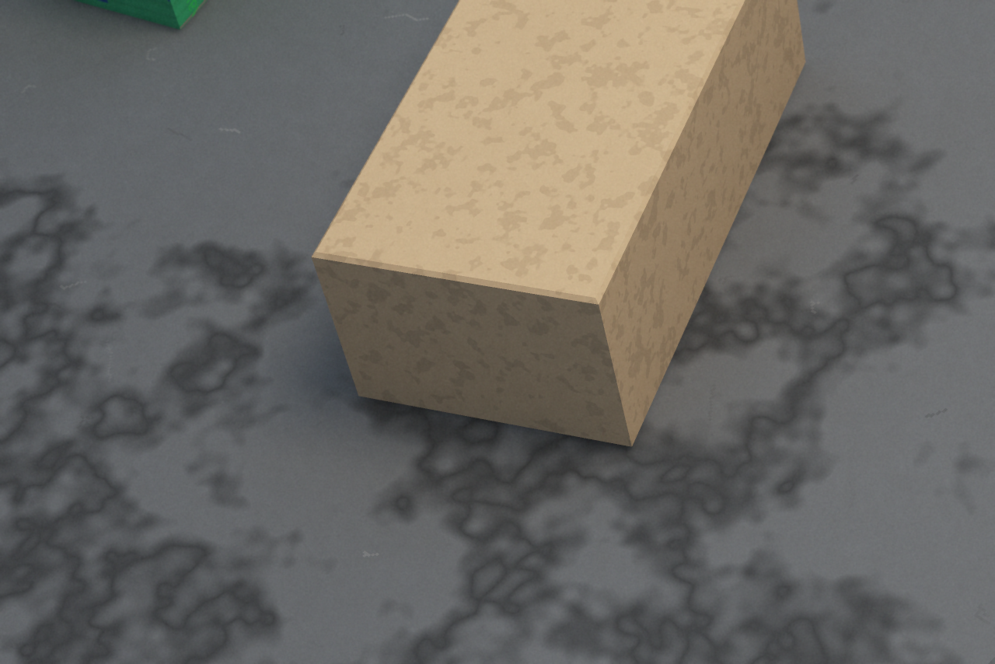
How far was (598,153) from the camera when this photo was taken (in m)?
0.509

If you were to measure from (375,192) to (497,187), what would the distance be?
0.024 m

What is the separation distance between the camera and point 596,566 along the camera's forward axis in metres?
0.495

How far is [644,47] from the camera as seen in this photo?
1.729 feet

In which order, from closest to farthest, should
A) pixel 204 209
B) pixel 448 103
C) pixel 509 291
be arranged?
pixel 509 291, pixel 448 103, pixel 204 209

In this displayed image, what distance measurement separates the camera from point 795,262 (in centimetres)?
53.8

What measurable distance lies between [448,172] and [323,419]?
0.058 m

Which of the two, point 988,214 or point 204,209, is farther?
point 204,209

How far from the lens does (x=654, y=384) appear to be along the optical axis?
20.40 inches

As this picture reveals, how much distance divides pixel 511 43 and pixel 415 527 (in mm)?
100

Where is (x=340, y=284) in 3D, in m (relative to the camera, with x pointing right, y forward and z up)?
(-0.030, 0.508, 0.009)

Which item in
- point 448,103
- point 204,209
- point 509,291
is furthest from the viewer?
point 204,209

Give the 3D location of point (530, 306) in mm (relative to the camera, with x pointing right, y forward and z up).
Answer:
(6, 491, 5)

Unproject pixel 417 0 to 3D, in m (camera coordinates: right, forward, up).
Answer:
(-0.018, 0.616, 0.076)

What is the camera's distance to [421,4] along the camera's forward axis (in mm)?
615

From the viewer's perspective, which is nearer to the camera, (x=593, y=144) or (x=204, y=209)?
(x=593, y=144)

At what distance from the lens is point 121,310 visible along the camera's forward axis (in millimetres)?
565

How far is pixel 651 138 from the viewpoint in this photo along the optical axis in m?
0.509

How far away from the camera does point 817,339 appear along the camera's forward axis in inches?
20.58

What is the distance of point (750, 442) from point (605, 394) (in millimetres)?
30

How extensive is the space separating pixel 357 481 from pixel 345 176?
87mm

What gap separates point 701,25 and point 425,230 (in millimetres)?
72
